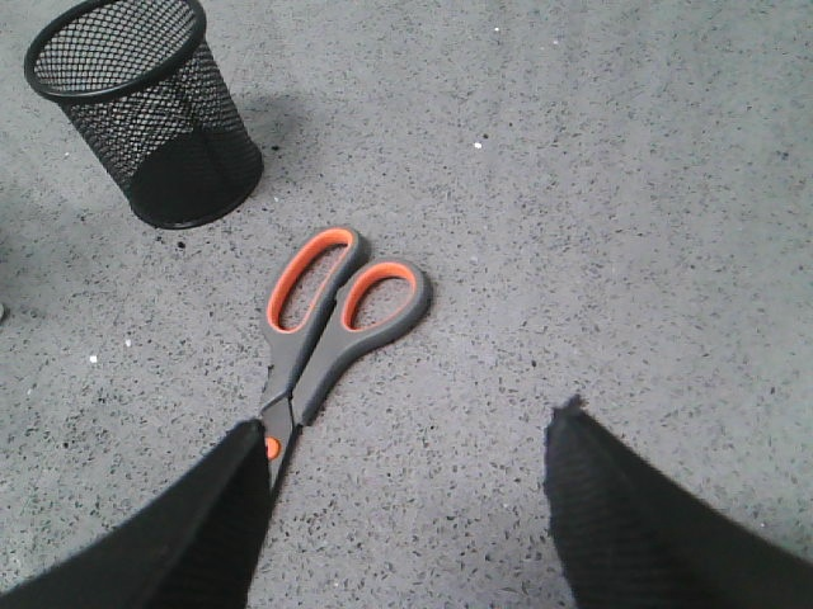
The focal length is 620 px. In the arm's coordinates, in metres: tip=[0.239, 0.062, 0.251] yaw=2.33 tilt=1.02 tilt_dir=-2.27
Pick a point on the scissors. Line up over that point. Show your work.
Scissors: at (311, 352)
Going straight down, the gripper lands at: (487, 605)
Gap right in the image ≈ -0.069 m
Gap up in the image ≈ 0.107 m
Image right, in the arm's axes = (cos(yaw), sin(yaw)) = (cos(2.33), sin(2.33)) = (-0.688, 0.725)
Image up, in the arm's axes = (-sin(yaw), cos(yaw)) = (-0.725, -0.688)
Move = gap right * image right + gap up * image up = -0.069 * (-0.688, 0.725) + 0.107 * (-0.725, -0.688) = (-0.030, -0.124) m
Target = tip + move = (0.239, 0.062) + (-0.030, -0.124) = (0.209, -0.062) m
Distance to move = sqrt((-0.030)^2 + (-0.124)^2) = 0.128 m
Lined up to begin with (within 0.02 m)? 0.128 >= 0.02, so no
